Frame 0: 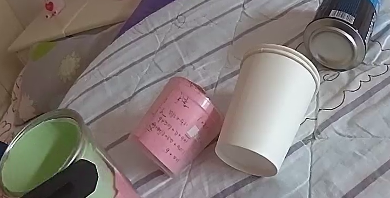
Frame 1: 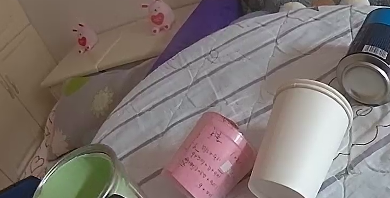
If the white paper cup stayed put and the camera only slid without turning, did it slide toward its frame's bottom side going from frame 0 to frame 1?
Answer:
No
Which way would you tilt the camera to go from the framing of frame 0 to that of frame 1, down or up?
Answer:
Up
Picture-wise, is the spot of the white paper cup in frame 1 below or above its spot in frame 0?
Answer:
Below
